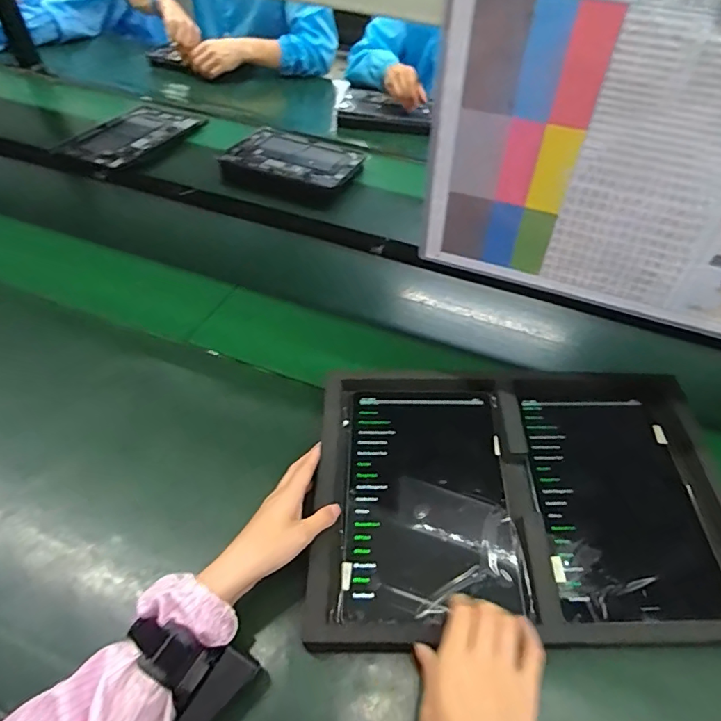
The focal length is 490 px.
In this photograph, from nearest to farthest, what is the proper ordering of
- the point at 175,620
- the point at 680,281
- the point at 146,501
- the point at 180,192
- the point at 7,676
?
1. the point at 680,281
2. the point at 175,620
3. the point at 7,676
4. the point at 146,501
5. the point at 180,192

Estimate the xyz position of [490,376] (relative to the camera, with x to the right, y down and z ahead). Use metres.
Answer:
(0.162, 0.020, 0.600)

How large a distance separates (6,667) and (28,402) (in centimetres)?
30.4

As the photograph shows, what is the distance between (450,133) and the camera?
1.131 ft

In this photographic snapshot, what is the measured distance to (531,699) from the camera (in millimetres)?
349

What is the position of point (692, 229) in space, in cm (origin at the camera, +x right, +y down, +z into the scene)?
(22.7, -9.0, 32.2)

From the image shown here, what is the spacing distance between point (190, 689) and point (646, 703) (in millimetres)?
378

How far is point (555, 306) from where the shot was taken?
0.769 metres

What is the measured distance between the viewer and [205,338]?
0.697 meters

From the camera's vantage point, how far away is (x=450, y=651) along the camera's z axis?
365mm

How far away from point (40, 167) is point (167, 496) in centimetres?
86.1

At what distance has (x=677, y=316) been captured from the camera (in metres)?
0.372

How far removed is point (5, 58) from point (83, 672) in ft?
5.485

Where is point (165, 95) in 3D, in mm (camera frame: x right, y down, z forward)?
(-482, -665, 1278)

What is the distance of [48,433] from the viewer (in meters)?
0.613

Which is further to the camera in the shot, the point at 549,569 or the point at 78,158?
the point at 78,158

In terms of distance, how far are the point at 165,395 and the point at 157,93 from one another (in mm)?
986

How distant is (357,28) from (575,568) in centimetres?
147.0

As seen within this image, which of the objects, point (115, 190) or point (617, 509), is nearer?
point (617, 509)

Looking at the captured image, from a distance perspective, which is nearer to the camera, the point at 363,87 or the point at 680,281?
the point at 680,281

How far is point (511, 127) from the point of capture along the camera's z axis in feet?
1.069

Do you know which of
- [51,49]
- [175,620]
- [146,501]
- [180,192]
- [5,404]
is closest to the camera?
[175,620]

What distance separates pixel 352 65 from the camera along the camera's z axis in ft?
4.365
